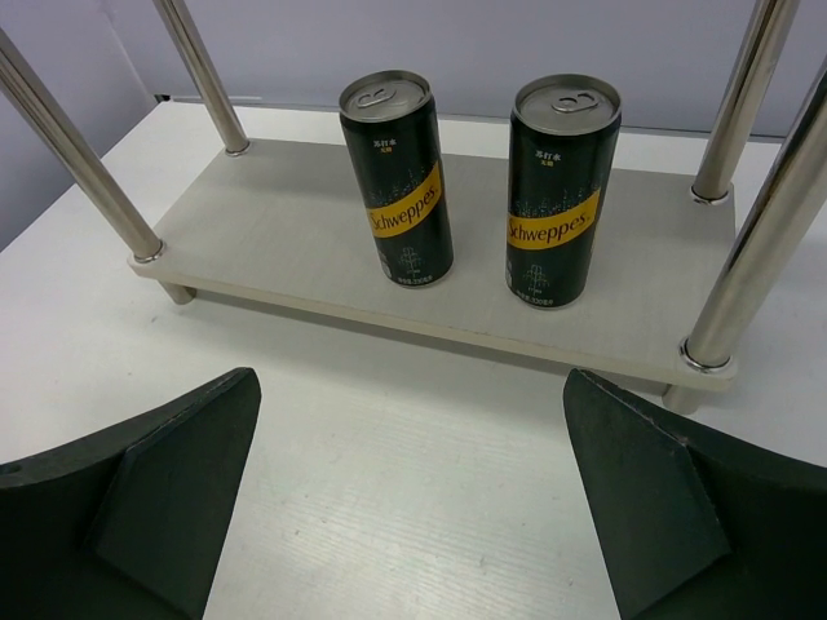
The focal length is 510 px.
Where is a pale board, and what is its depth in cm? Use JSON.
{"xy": [268, 229], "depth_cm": 45.7}
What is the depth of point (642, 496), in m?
0.097
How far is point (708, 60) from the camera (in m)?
0.512
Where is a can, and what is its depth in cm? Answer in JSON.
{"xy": [566, 115], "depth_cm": 25.6}
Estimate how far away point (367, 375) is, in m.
0.421
